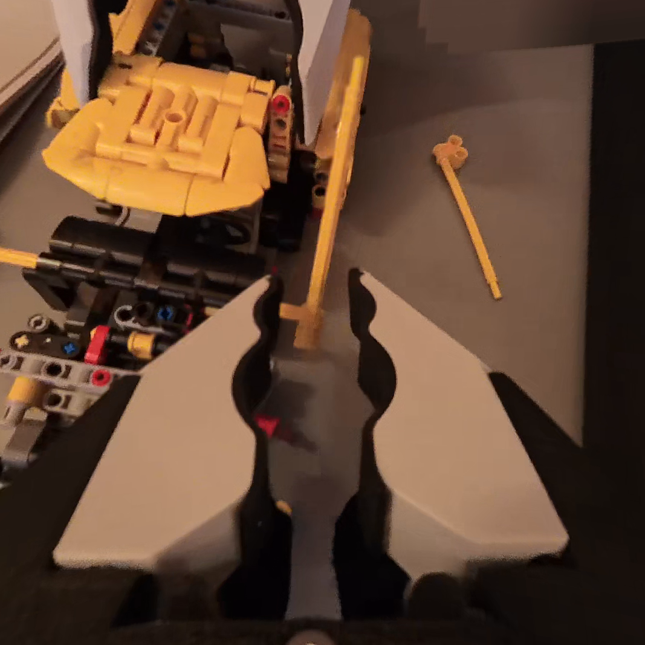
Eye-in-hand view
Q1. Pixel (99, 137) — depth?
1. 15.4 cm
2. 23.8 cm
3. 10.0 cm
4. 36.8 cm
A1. 1

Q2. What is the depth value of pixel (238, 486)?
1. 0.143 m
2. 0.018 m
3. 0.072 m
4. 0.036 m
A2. 3

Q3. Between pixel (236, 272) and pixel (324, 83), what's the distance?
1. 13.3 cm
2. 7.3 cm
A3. 2

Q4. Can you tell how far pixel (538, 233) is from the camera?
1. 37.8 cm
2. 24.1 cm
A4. 2

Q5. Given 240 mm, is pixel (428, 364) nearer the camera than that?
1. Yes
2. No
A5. 1

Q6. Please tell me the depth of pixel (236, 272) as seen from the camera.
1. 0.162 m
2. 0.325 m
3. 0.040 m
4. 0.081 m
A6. 1

